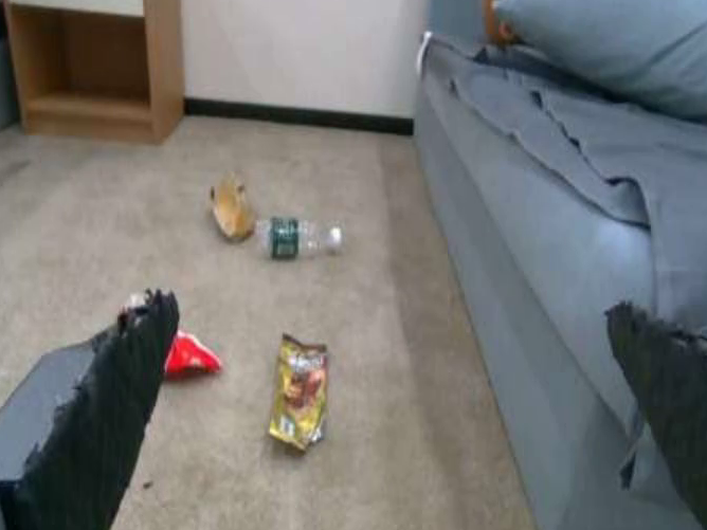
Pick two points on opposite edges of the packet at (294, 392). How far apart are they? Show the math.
True size ≈ 7.8 cm
Endpoints: (274, 390), (327, 397)
Apparent size = √((327 - 274)² + (397 - 390)²) = 53 px
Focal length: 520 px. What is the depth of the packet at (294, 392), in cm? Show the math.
Depth = focal length · true size / apparent size = 520 · 7.8 / 53 = 76.5 cm
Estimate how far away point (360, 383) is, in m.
0.81
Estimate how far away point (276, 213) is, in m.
1.26
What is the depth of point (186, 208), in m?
1.23
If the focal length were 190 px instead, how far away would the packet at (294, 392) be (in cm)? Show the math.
Depth = focal length · true size / apparent size = 190 · 7.8 / 53 = 28.0 cm
